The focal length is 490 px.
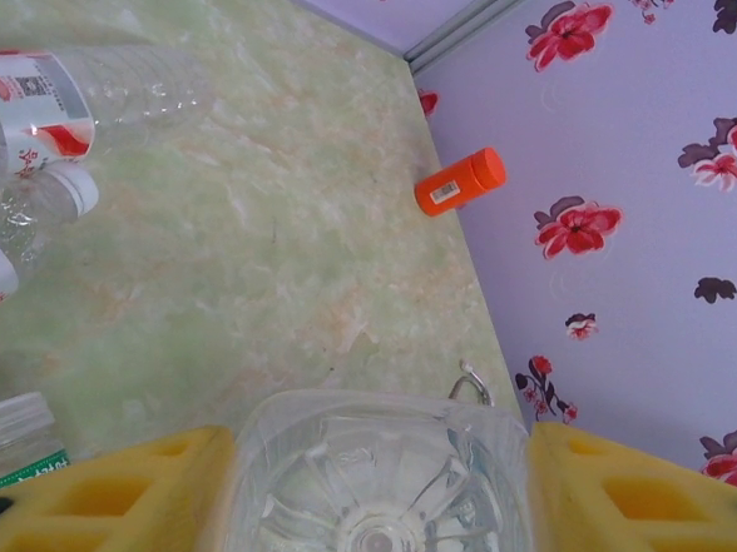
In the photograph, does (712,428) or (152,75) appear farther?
(712,428)

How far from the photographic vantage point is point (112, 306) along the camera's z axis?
315 millimetres

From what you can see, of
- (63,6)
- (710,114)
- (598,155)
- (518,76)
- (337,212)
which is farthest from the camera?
(518,76)

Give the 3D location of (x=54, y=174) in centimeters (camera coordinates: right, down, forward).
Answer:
(-17.3, -5.6, 26.7)

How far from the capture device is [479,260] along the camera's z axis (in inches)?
30.93

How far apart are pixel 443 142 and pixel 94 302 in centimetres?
63.6

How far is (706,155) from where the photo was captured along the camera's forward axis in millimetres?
598

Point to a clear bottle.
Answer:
(377, 448)

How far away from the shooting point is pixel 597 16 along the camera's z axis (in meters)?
0.663

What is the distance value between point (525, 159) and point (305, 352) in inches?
19.13

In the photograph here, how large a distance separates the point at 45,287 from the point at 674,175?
26.78 inches

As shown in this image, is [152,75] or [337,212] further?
[337,212]

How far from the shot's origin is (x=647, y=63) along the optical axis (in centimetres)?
63.0

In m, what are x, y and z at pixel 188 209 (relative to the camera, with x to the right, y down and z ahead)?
(-0.140, -0.052, 0.382)

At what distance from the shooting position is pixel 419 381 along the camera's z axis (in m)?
0.533

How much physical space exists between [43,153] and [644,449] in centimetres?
73.1

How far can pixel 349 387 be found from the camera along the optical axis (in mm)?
452

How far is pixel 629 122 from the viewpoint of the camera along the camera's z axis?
64.6 centimetres
